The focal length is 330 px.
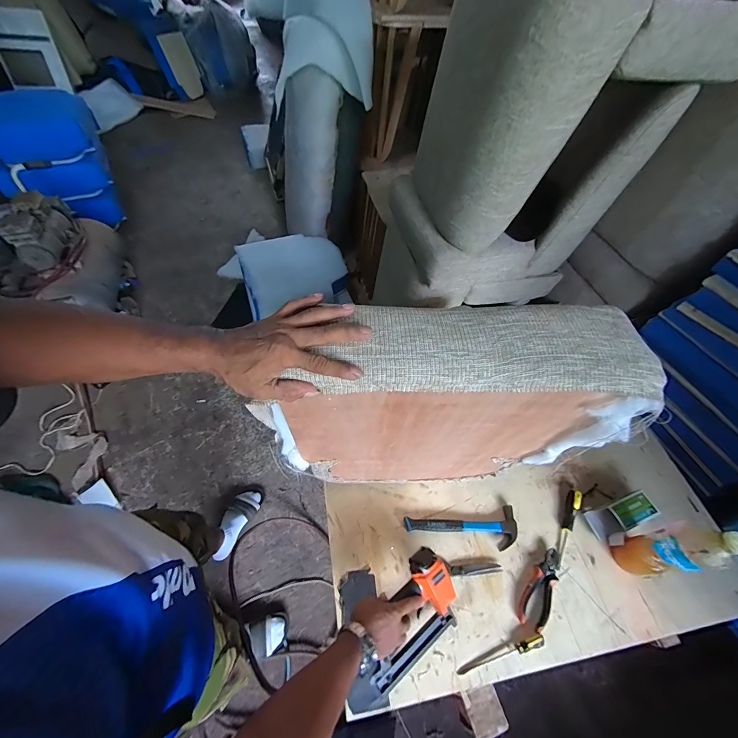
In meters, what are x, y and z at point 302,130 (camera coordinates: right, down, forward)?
(-0.310, -1.114, 1.554)

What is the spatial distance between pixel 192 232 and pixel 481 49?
2001 millimetres

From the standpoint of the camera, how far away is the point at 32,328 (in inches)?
12.32

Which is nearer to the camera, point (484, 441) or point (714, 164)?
point (484, 441)

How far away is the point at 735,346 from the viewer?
0.837 meters

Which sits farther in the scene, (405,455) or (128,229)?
(128,229)

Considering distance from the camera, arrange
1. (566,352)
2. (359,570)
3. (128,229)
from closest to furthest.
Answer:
(566,352) < (359,570) < (128,229)

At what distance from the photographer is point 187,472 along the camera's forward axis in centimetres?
129.5

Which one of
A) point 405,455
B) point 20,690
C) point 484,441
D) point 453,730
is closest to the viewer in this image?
point 20,690

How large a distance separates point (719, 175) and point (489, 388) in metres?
0.960

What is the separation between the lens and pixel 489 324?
0.421 metres

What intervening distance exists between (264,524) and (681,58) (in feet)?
5.331

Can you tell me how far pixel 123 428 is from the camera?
1376 mm

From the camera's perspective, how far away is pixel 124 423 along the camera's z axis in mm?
1386

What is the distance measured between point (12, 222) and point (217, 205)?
4.065 ft

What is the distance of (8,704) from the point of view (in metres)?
0.174

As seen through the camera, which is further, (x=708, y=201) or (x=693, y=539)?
(x=708, y=201)

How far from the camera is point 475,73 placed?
0.753m

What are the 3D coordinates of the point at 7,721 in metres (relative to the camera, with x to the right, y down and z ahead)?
(-0.182, 0.178, 0.168)

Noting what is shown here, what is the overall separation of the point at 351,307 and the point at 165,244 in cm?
228.0

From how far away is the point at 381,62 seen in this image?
1.393m

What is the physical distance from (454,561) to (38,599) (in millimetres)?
726

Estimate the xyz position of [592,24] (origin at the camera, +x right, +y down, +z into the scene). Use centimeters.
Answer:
(39.3, -60.7, 58.6)
